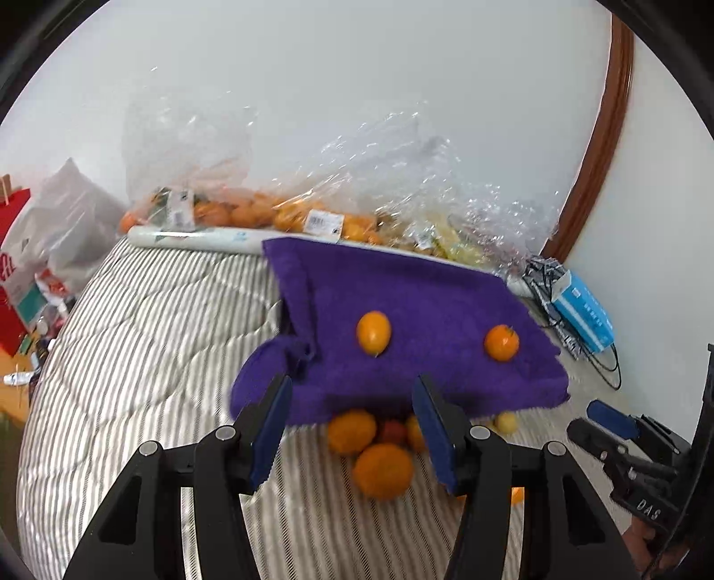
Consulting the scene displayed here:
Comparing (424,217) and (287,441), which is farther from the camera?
(424,217)

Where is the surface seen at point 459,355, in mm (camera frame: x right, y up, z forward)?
(120, -51, 289)

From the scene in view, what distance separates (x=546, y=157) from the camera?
0.449 meters

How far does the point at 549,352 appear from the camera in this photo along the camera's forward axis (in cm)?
28.6

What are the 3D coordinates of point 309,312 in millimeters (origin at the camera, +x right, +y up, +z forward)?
(-41, -2, 259)

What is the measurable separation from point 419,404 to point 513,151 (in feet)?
1.951

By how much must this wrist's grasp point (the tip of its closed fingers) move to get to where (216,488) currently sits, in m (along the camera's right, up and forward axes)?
(-0.033, -0.009, -0.080)

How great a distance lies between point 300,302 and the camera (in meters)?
0.252

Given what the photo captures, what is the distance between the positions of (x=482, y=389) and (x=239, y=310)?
0.246 m

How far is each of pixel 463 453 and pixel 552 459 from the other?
0.029m

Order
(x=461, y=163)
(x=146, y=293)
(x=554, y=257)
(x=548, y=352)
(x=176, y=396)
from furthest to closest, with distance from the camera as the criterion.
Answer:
1. (x=554, y=257)
2. (x=461, y=163)
3. (x=548, y=352)
4. (x=146, y=293)
5. (x=176, y=396)

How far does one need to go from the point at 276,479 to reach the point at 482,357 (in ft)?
0.833

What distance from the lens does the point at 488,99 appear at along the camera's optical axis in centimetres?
35.8

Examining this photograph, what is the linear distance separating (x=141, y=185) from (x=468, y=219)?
495 mm

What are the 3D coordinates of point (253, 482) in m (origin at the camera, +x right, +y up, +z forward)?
(-0.027, -0.047, 0.061)

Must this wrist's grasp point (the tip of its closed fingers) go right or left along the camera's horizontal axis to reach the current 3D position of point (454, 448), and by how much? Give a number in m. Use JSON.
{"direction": "right", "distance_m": 0.029}

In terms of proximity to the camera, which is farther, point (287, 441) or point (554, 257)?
point (554, 257)

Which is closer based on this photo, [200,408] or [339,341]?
[200,408]

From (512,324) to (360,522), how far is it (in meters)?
0.327

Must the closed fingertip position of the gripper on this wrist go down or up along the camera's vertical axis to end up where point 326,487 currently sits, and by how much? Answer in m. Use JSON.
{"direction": "down", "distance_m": 0.090}

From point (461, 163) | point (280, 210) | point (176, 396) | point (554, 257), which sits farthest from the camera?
point (554, 257)

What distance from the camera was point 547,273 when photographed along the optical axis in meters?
0.480

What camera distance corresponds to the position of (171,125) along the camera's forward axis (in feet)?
0.584

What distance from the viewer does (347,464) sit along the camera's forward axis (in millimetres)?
181

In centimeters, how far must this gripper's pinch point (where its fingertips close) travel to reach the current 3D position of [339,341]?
13.3

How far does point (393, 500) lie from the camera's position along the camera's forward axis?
165 mm

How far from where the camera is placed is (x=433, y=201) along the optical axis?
415mm
